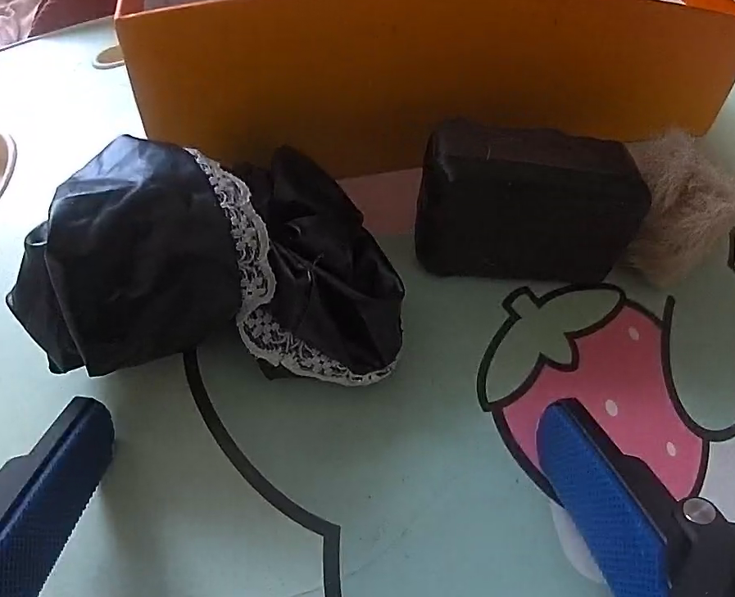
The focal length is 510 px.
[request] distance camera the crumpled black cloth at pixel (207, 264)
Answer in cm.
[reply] 9.3 centimeters
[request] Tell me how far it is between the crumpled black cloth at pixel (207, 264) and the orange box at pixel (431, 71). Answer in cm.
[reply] 7.9 centimeters
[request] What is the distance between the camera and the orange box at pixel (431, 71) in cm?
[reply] 12.6 centimeters
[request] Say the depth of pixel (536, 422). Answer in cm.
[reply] 12.1 centimeters
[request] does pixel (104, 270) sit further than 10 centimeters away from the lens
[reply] no
